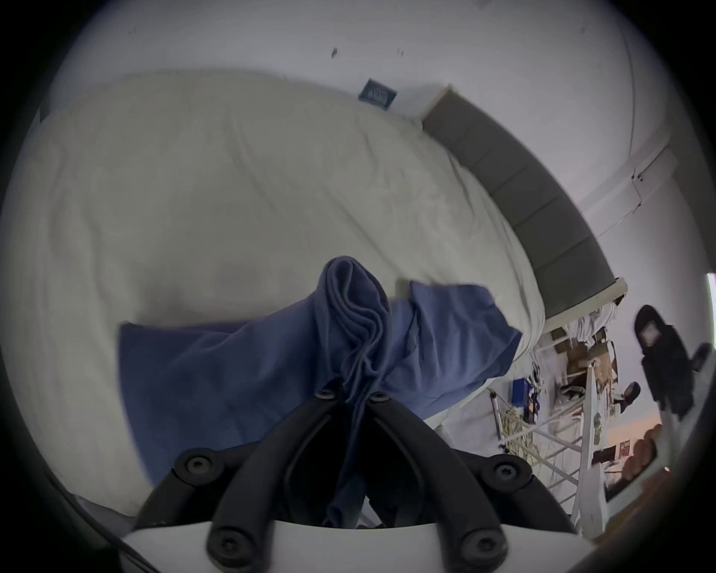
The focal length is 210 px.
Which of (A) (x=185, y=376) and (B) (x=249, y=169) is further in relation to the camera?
(B) (x=249, y=169)

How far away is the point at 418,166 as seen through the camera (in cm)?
49.9

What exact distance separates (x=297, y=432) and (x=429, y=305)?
0.715 ft

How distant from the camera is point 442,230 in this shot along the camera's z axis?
0.393 metres

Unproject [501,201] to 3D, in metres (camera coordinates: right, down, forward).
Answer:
(0.514, -0.308, 0.609)

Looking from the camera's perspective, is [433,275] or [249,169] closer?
[249,169]

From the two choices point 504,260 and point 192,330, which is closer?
point 192,330

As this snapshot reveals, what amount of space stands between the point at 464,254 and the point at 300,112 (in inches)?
19.39

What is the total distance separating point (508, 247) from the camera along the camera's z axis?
55.0 centimetres

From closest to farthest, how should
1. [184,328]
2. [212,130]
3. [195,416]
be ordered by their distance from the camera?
[195,416] < [184,328] < [212,130]

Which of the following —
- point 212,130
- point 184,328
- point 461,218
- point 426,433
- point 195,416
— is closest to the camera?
point 426,433

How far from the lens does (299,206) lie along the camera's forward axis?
243 mm

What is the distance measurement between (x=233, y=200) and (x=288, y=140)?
0.600 feet

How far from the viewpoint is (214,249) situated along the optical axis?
0.170 metres

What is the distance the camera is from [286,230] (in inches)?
8.62

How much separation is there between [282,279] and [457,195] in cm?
56.6

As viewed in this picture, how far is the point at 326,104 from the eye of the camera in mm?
472

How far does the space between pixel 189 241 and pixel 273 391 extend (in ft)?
0.517

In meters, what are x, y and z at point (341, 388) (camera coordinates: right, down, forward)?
(-0.008, 0.047, 0.092)

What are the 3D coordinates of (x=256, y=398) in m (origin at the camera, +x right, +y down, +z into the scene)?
(-0.070, 0.076, 0.122)

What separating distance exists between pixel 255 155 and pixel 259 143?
3.8 cm

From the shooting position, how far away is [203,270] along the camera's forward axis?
0.157m

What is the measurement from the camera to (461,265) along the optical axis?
37.8 cm
